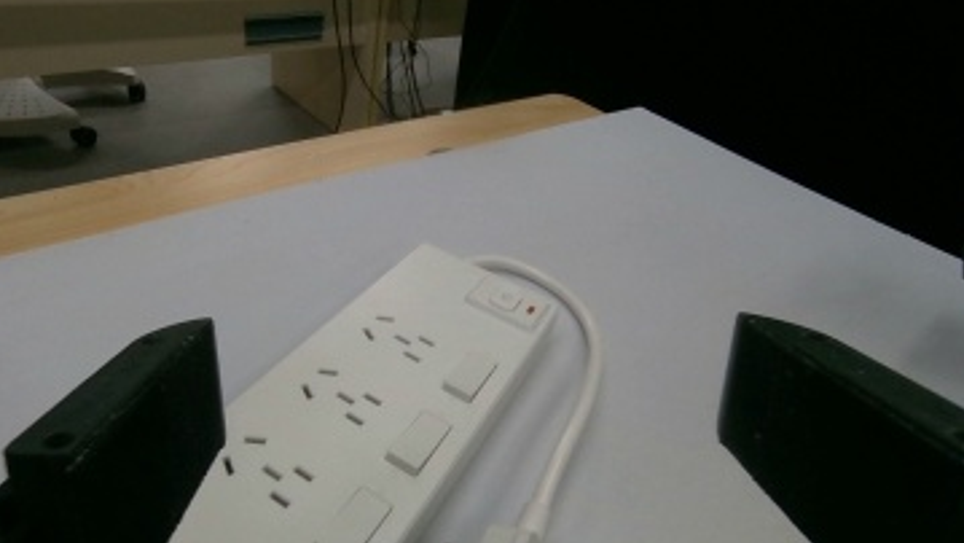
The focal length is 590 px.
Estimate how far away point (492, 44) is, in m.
1.309
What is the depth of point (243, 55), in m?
1.360
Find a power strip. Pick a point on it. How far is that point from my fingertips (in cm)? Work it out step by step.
Where the fingertips would meet: at (458, 348), depth: about 11.4 cm
Power strip: at (358, 423), depth: about 22.9 cm
Forward = object depth - fingertip depth = 22.9 - 11.4 = 11.5 cm
Right of the fingertips: about -2.9 cm
Down from the fingertips: about 3.7 cm
Distance = sqrt(forward^2 + right^2 + down^2) = sqrt(11.5^2 + (-2.9)^2 + 3.7^2) = 12.4 cm
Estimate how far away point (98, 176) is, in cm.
148.3
